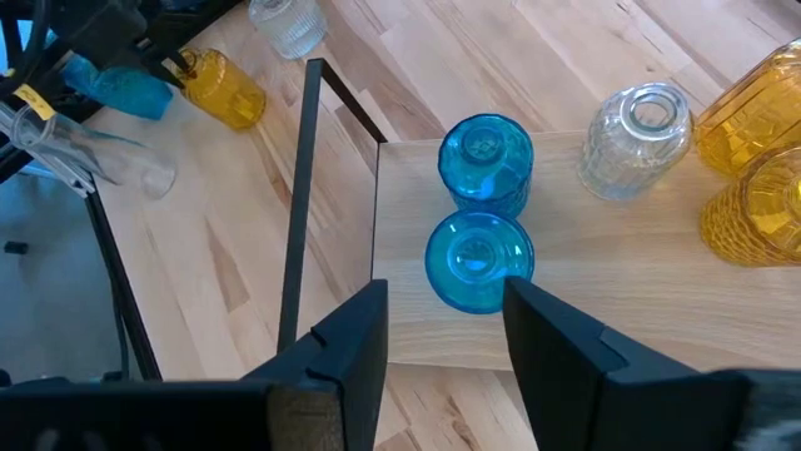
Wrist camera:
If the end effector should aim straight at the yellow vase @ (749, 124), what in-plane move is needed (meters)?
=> right by 0.210, up by 0.025
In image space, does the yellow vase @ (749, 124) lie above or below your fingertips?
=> above
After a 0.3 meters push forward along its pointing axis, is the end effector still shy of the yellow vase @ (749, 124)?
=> no
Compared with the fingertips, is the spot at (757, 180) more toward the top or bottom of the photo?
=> top
